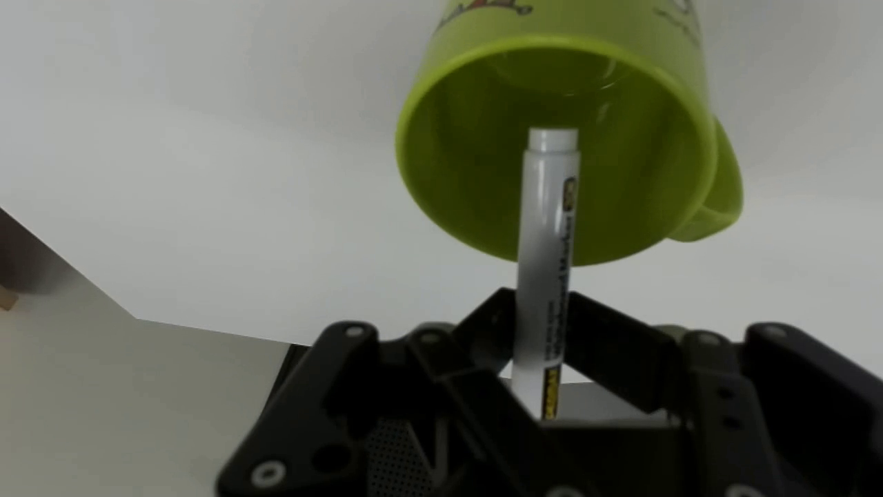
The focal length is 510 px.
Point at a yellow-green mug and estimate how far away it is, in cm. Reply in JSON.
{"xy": [587, 64], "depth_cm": 20.1}
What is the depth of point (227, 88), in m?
0.271
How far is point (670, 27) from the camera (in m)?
0.122
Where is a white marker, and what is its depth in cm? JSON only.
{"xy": [550, 177], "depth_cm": 13.3}
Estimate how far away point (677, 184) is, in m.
0.147
